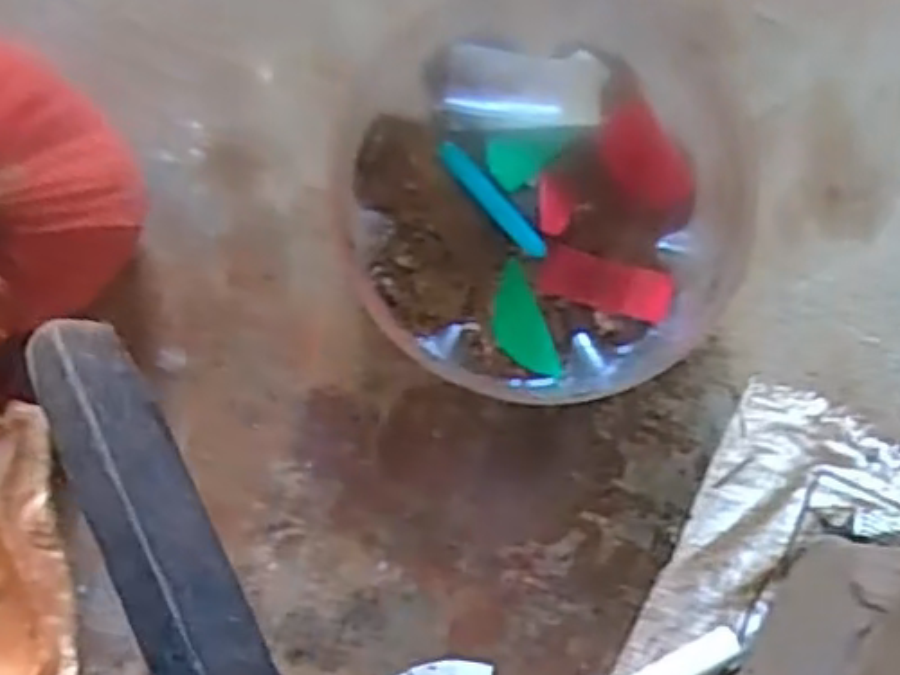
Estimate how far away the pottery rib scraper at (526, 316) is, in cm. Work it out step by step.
Edges: (506, 258), (555, 377)
Real span across the view ≈ 8.5 cm
Apparent span = sqrt((555 - 506)^2 + (377 - 258)^2) = 129 px
Focal length ≈ 1050 px
Depth = focal length * real span / apparent span = 1050 * 8.5 / 129 = 69.2 cm
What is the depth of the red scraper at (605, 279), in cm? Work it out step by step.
Edges: (539, 266), (672, 302)
Real span across the view ≈ 9.1 cm
Apparent span = sqrt((672 - 539)^2 + (302 - 266)^2) = 138 px
Depth = focal length * real span / apparent span = 1050 * 9.1 / 138 = 69.2 cm
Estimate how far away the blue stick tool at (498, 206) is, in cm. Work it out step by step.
Edges: (439, 143), (543, 257)
Real span across the view ≈ 10.0 cm
Apparent span = sqrt((543 - 439)^2 + (257 - 143)^2) = 154 px
Depth = focal length * real span / apparent span = 1050 * 10.0 / 154 = 68.2 cm
